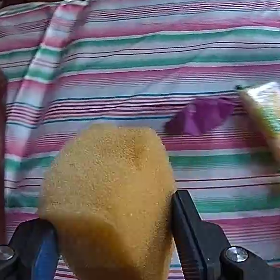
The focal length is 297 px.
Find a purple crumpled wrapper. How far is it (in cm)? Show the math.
Location: (199, 117)
Opposite edges: (200, 98), (200, 135)
Apparent size = 135 - 98 = 37 px
Actual size ≈ 3.4 cm
Distance from the camera = focal length · actual size / apparent size = 297 · 3.4 / 37 = 27.3 cm
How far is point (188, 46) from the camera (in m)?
0.364
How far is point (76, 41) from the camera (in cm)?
41.2
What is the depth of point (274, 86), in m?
0.280
